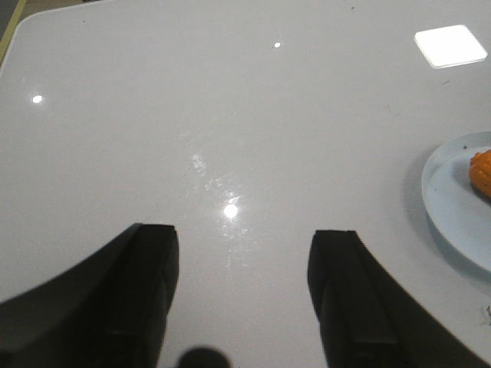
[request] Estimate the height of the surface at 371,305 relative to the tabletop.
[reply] Its height is 0.296 m.
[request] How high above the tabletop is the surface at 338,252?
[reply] It's 0.285 m up.
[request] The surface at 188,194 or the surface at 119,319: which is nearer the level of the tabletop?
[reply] The surface at 188,194 is lower.
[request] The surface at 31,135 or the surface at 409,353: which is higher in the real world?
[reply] The surface at 409,353 is higher.
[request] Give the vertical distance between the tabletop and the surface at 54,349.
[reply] It's 0.316 m up.
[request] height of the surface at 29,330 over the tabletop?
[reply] It's 0.320 m up.
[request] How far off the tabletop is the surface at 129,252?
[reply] Its height is 0.293 m.
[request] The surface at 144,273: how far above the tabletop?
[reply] Its height is 0.296 m.
